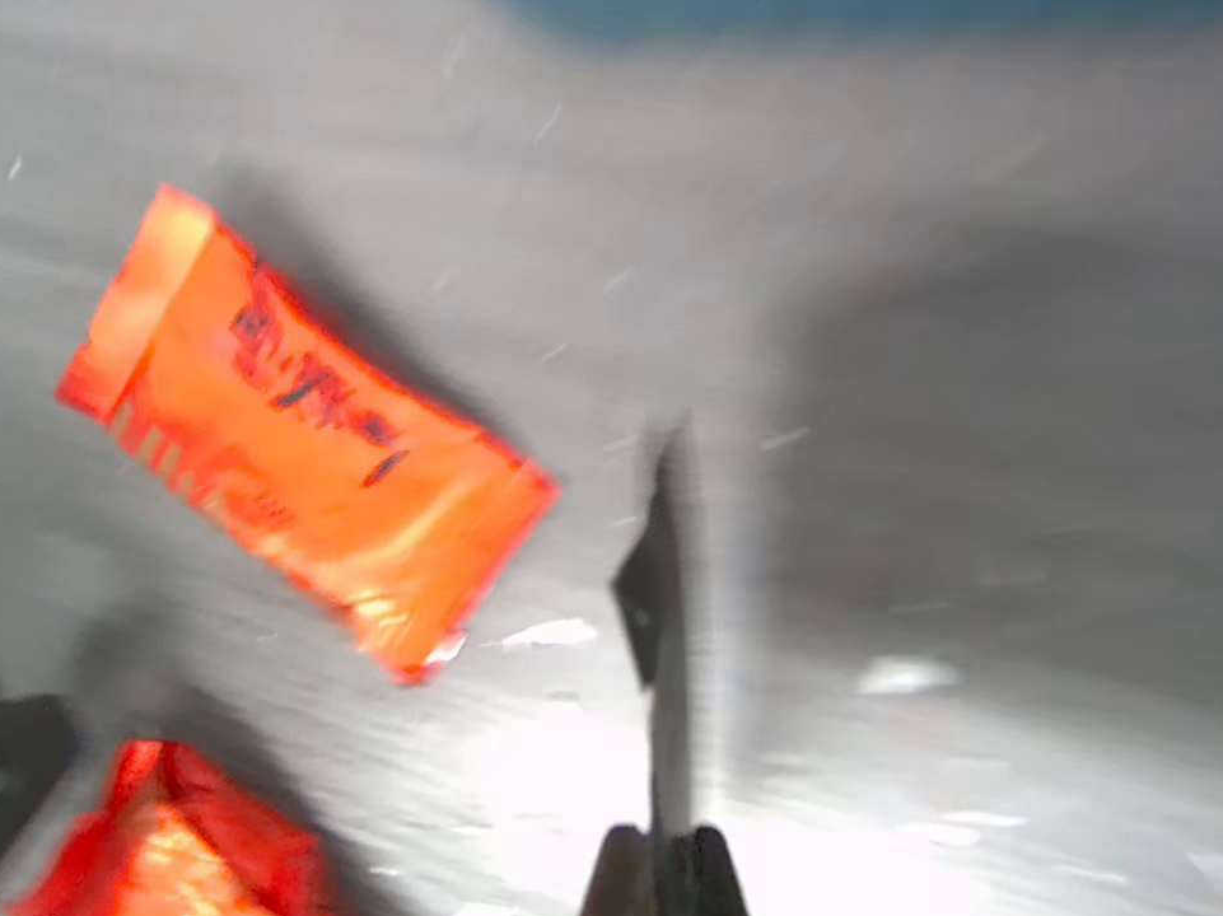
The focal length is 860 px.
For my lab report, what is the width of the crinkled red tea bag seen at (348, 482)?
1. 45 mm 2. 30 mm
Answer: 1
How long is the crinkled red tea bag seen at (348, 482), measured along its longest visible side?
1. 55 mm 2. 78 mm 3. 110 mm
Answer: 3
